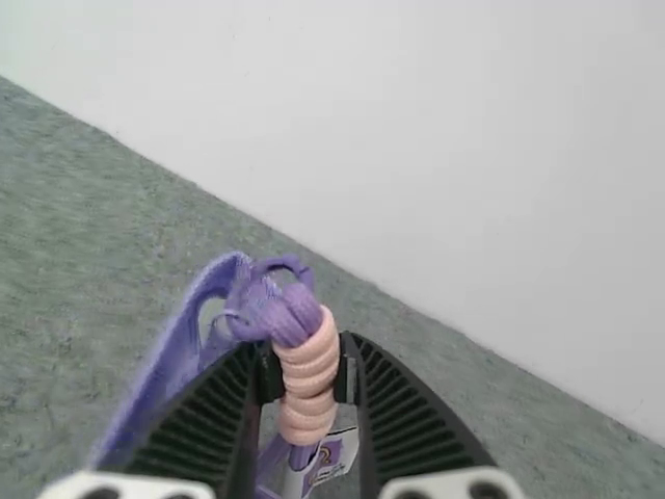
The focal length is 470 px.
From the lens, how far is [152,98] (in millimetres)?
459

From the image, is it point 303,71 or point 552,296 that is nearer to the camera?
point 303,71

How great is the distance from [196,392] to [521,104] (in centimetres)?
35.5

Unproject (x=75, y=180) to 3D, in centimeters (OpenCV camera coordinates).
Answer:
(-24.5, -6.4, 43.0)

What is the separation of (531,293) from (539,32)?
236 millimetres

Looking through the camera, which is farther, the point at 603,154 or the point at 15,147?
the point at 15,147

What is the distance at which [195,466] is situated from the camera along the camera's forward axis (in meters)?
0.08

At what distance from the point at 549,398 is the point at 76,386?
16.92 inches

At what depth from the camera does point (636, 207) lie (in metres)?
0.39

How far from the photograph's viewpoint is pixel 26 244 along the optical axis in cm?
36.5

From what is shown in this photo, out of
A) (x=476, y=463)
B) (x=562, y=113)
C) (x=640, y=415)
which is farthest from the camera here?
(x=640, y=415)

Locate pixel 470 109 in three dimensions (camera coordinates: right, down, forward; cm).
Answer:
(10.4, -11.5, 38.5)

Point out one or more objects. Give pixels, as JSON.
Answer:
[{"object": "small white tag", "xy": [327, 457]}, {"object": "pink coiled cord", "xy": [307, 386]}]

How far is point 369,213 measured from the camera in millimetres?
462

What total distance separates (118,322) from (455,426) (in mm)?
325

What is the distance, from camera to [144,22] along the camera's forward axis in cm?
42.0

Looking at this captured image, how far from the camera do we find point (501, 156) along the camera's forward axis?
1.307 ft

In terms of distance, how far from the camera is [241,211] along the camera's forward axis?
1.618 ft
